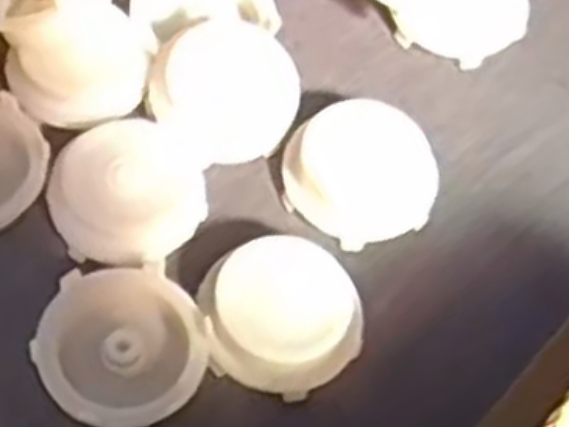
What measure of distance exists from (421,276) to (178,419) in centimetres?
9.9

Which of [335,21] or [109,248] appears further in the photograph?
[335,21]

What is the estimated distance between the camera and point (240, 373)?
36.8cm

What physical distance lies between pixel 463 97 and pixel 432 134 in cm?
2.2

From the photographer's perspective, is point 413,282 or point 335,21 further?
point 335,21

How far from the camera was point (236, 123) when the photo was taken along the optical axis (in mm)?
411

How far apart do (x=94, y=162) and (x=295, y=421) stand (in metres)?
0.111

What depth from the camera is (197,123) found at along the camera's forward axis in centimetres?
40.7

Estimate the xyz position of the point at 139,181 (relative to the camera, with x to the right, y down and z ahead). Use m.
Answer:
(-0.050, -0.011, 0.386)

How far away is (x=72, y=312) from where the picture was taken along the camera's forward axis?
36.3 centimetres

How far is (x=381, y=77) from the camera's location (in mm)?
440

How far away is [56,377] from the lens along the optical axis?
1.151ft

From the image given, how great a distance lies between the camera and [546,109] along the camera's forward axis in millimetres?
441

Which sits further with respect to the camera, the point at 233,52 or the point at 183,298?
the point at 233,52

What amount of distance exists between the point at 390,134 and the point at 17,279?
14.1 centimetres

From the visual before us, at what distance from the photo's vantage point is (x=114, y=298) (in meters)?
0.369

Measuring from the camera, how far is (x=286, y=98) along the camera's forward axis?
0.416 meters

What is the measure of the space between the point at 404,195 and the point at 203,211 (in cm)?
7.2

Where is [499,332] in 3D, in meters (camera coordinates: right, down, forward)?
(0.073, 0.041, 0.396)

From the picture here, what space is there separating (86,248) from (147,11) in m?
0.101

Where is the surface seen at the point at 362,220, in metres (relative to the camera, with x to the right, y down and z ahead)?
(0.027, 0.002, 0.400)
